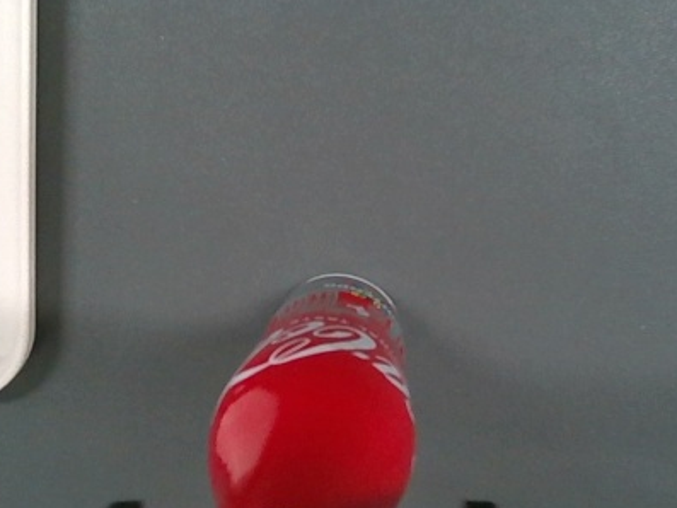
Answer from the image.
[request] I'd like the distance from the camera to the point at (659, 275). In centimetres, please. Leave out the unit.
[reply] 26.4
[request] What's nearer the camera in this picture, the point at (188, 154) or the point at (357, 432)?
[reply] point at (357, 432)
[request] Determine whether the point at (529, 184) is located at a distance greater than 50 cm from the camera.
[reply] No.
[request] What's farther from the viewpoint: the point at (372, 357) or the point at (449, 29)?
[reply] point at (449, 29)
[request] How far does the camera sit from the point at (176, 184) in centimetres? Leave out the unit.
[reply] 26.6
